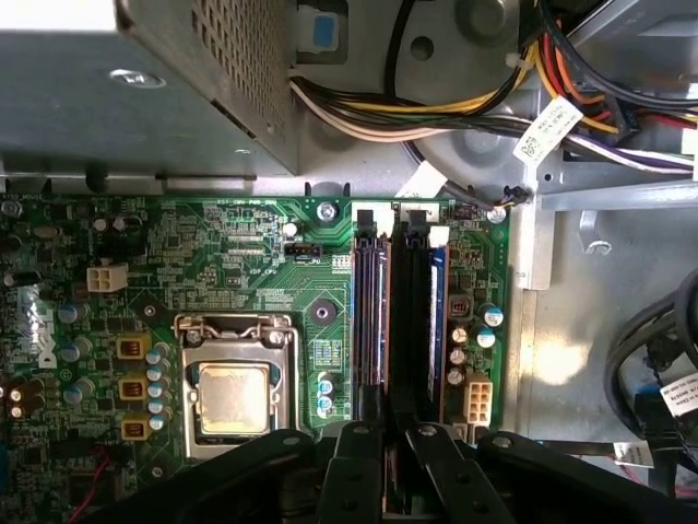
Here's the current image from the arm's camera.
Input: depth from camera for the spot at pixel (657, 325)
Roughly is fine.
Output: Approx. 0.19 metres.
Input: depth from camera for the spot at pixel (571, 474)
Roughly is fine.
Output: Approx. 0.09 metres.
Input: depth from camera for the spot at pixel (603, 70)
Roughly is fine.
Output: Approx. 0.16 metres.
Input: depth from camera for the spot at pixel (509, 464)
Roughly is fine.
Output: Approx. 0.10 metres.
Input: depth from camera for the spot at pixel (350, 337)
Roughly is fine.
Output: Approx. 0.19 metres.
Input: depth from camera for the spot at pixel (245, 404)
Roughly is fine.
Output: Approx. 0.19 metres.
